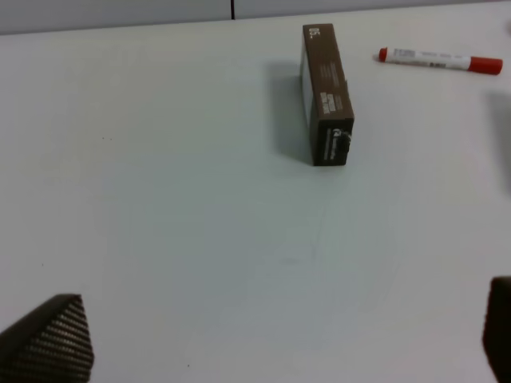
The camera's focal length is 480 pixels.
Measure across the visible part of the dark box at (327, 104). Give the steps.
Actual size ≈ 15.4 cm
Endpoints: (315, 25), (337, 165)
Apparent size = √((337 − 315)² + (165 − 25)²) = 142 px
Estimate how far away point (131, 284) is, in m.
0.399
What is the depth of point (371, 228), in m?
0.438
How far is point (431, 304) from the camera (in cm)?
39.4
